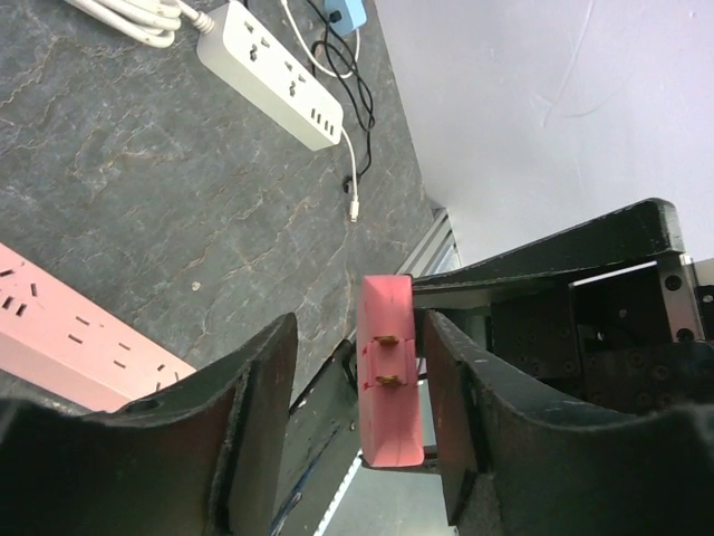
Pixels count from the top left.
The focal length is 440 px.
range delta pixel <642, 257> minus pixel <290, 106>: -23.8 cm
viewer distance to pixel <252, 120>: 39.2 cm
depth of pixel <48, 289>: 22.0 cm
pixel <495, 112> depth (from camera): 65.5 cm
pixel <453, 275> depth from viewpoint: 18.4 cm
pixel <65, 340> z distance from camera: 21.7 cm
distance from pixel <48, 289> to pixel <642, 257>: 26.9 cm
